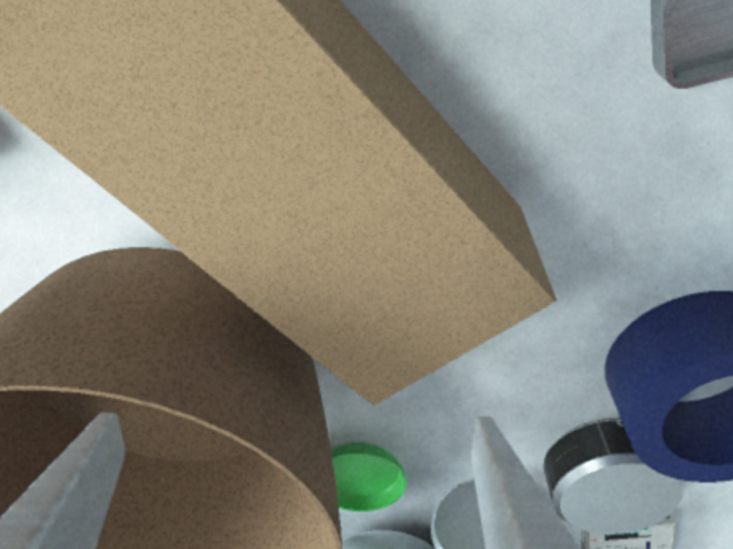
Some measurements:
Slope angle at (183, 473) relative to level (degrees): 77
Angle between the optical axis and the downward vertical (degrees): 38
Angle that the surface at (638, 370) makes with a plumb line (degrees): 0
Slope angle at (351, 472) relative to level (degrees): 0
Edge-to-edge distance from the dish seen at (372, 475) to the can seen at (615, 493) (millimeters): 97
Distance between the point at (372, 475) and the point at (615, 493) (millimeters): 164
